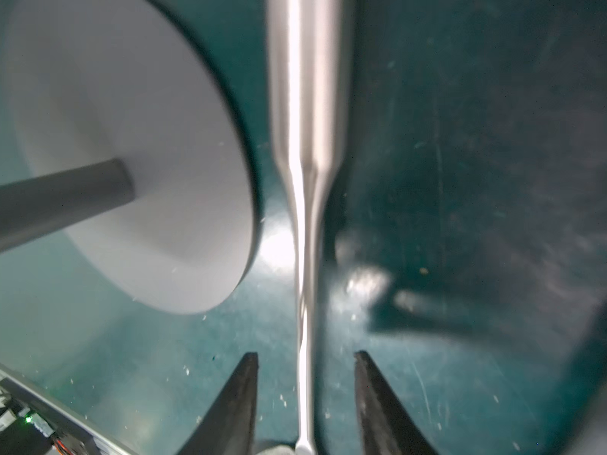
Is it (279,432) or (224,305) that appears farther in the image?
(279,432)

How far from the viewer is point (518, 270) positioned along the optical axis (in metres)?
0.075

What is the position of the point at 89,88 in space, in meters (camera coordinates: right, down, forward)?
(-0.088, -0.053, 0.103)

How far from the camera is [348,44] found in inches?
2.56

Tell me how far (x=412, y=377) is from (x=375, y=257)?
5.2cm

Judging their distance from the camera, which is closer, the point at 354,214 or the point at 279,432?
the point at 354,214

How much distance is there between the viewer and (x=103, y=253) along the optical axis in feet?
0.495

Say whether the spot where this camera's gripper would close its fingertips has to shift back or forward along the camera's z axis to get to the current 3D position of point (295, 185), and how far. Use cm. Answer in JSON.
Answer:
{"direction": "back", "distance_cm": 1.8}

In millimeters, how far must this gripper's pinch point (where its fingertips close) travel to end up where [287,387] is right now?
54

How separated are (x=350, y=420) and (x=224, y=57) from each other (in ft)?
0.514

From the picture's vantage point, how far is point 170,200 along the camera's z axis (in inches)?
4.42

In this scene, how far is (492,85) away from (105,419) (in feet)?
1.438

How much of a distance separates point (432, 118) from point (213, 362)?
16.4cm

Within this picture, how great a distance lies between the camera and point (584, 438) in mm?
87

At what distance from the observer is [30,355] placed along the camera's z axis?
1.030 feet

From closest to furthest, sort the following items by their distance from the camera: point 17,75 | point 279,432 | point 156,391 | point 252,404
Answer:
1. point 252,404
2. point 17,75
3. point 279,432
4. point 156,391

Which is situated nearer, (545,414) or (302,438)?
(545,414)

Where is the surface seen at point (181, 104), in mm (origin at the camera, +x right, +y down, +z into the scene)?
(-44, -41, 91)

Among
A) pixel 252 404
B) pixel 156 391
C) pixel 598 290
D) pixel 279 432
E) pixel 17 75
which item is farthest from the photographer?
pixel 156 391

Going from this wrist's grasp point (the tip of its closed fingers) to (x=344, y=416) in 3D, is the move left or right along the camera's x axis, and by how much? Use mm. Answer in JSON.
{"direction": "right", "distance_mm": 20}

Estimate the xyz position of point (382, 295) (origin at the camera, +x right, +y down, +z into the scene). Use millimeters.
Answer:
(29, 23, 94)

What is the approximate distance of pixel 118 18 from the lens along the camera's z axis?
87mm

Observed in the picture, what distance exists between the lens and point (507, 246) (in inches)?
2.88

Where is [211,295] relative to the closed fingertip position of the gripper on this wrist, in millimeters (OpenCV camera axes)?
(-46, -17, 32)

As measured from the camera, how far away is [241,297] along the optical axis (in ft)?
0.408

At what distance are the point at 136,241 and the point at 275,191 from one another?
0.298 ft

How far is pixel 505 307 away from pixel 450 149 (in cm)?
5.0
